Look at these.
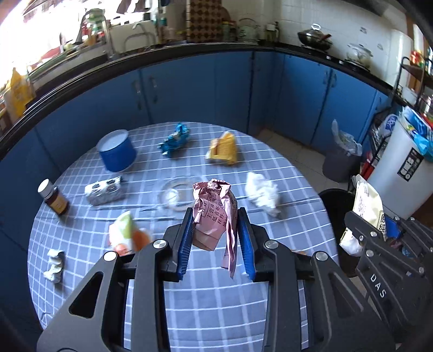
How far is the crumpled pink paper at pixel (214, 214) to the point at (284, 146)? 1.392 metres
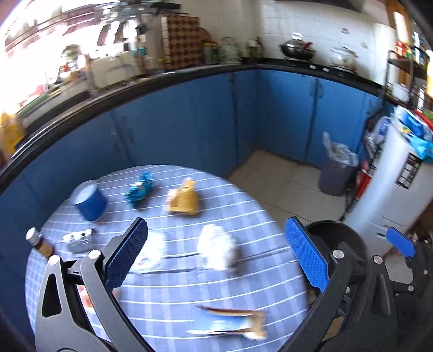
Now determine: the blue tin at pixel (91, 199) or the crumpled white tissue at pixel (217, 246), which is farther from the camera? The blue tin
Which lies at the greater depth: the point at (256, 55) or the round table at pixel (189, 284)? The point at (256, 55)
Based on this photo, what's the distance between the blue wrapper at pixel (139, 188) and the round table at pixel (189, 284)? 0.206 metres
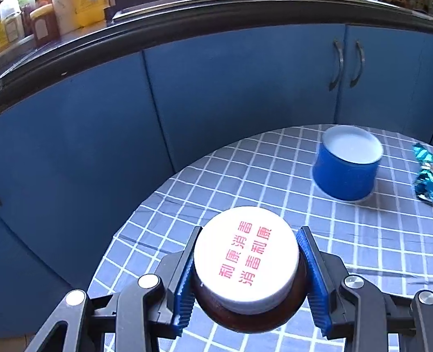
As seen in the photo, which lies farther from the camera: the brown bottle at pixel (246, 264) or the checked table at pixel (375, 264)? The checked table
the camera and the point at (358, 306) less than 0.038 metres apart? Nope
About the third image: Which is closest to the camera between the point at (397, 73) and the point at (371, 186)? The point at (371, 186)
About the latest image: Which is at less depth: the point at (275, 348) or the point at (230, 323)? The point at (230, 323)
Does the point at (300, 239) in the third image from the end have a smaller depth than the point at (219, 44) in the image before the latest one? Yep
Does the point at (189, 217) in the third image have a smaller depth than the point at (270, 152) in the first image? Yep
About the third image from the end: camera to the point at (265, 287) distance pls 0.160 metres
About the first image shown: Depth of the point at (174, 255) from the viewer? 0.070 metres
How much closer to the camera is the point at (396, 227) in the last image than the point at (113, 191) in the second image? 0.122 metres
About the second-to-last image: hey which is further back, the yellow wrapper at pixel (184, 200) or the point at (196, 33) The point at (196, 33)
